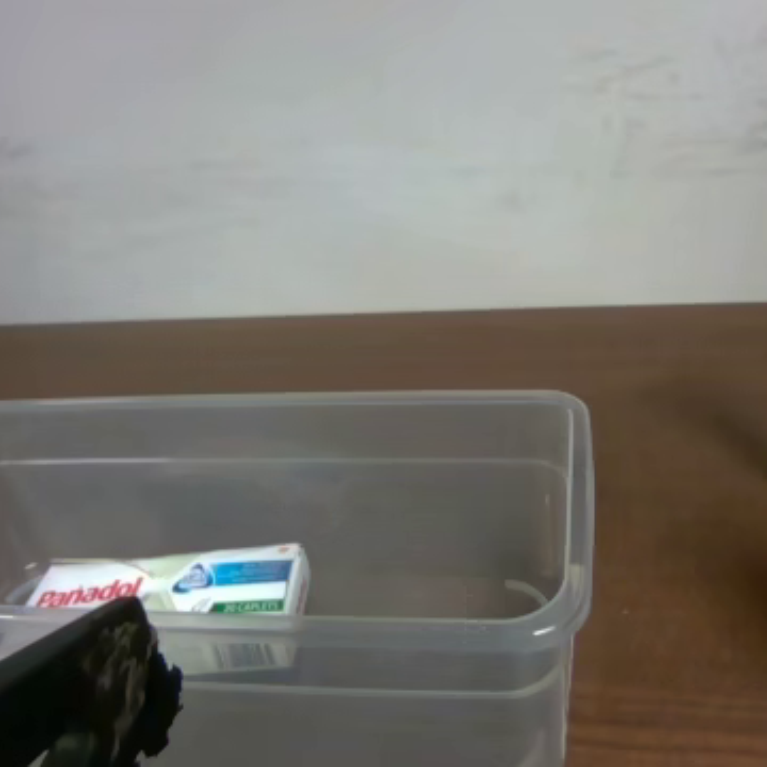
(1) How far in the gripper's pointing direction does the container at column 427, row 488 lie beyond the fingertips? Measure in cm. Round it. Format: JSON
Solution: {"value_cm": 20}
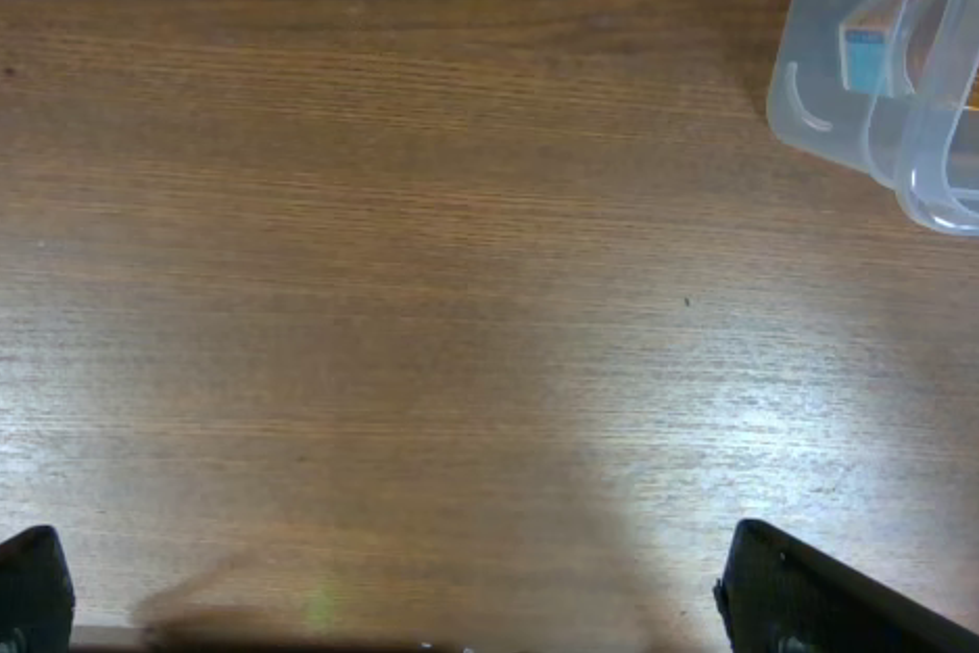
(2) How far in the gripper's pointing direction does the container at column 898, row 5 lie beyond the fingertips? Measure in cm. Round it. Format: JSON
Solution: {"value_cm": 13}
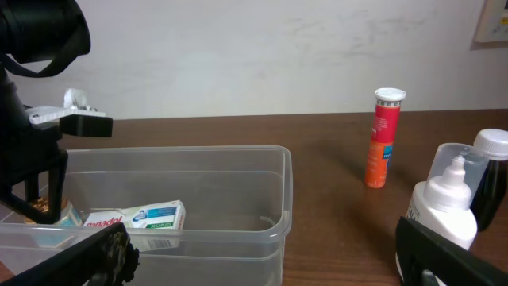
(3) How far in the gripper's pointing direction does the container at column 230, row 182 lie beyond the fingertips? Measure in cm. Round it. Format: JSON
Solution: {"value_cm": 20}
